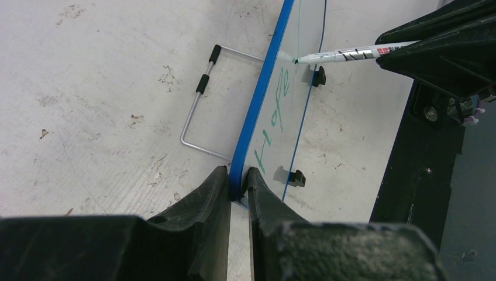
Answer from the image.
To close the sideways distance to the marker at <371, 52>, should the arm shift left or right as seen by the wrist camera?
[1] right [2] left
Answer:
[1] right
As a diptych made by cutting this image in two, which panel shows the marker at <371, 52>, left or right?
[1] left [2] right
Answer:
[2] right
